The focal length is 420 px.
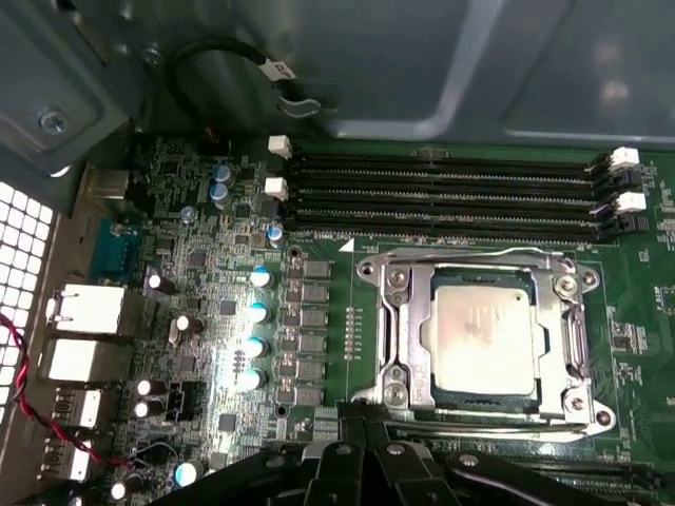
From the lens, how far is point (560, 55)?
0.469 ft

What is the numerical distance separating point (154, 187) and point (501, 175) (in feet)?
0.526

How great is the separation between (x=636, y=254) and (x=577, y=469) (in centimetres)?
9.4

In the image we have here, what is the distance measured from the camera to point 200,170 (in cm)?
19.6

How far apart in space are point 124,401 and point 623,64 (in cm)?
22.7

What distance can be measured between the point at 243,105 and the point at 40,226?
0.091m

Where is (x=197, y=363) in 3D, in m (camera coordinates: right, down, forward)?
(-0.058, 0.043, 0.173)

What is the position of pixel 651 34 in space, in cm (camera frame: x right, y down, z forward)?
(10.1, -7.2, 13.3)

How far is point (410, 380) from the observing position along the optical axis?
0.531 ft

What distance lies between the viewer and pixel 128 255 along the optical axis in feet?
0.594

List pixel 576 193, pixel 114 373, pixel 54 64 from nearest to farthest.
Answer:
pixel 54 64, pixel 114 373, pixel 576 193

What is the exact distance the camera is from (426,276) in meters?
0.173

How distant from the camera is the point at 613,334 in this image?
17.1 centimetres

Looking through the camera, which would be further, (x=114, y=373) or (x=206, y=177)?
(x=206, y=177)

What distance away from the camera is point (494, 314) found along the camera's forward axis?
0.547ft

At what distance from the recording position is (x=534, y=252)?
178 mm

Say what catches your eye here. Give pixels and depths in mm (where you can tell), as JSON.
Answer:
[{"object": "cpu cover", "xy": [406, 337], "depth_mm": 167}, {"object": "thin wire lever", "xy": [475, 255]}]

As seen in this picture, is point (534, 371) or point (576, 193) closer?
point (534, 371)
